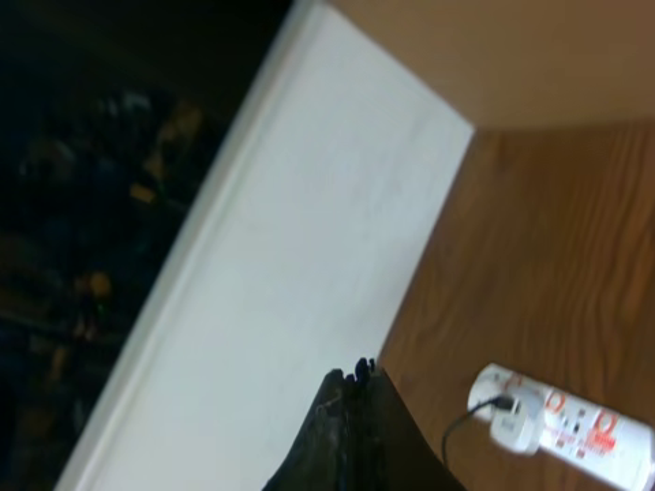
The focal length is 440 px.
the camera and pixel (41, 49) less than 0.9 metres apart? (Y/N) N
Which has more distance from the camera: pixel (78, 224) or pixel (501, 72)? pixel (78, 224)
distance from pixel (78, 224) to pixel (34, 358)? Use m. approx. 0.71 metres
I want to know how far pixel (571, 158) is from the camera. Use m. approx. 0.64 metres
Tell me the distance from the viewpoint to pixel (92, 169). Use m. approx. 2.34 metres
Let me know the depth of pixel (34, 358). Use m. approx. 2.27 metres
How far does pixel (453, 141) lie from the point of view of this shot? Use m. approx. 0.79 metres
